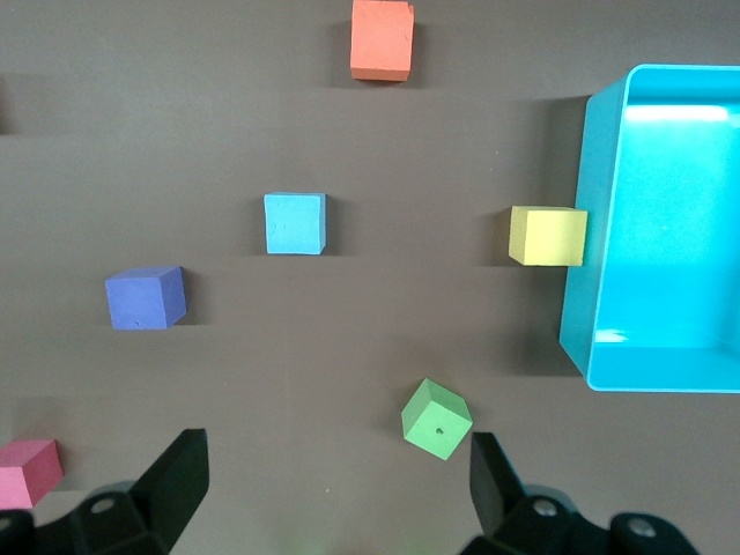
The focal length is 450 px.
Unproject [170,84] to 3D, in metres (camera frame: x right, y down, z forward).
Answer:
(-0.228, -0.219, 0.499)

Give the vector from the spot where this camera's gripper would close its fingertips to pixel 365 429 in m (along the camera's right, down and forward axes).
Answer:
(0.001, 0.142, 0.437)

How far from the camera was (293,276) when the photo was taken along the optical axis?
551 millimetres

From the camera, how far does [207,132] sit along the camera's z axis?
1.676ft

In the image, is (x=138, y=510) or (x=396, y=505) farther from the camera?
(x=396, y=505)

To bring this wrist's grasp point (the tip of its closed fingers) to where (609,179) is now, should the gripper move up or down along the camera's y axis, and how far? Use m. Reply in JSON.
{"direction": "up", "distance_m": 0.157}

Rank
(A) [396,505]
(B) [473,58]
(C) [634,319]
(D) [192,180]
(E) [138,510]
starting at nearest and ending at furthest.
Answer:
1. (E) [138,510]
2. (B) [473,58]
3. (D) [192,180]
4. (C) [634,319]
5. (A) [396,505]

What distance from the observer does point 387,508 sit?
0.630 m

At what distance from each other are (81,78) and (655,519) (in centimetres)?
62.5

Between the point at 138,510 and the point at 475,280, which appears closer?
the point at 138,510

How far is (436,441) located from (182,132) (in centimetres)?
47.0

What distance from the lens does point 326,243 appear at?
54.1 centimetres

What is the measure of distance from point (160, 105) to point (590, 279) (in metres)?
0.512

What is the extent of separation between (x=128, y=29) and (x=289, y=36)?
0.177 meters

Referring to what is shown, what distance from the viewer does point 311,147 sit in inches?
20.24

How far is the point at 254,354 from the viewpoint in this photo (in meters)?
0.576

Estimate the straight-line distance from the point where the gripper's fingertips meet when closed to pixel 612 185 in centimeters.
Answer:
38.6

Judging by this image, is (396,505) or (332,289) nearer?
(332,289)

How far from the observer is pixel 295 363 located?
57.8 cm

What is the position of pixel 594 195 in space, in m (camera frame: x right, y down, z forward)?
(0.233, -0.087, 0.467)

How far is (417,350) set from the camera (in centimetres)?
57.3

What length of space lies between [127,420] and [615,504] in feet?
2.253

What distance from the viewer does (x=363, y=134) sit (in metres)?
0.511

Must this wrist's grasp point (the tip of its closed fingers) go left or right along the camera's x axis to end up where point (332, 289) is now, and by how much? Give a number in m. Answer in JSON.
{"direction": "left", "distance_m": 0.039}

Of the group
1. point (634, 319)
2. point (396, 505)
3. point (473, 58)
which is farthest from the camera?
point (396, 505)

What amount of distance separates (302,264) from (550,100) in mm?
343

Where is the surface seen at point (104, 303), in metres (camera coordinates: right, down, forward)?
(-0.339, 0.031, 0.561)
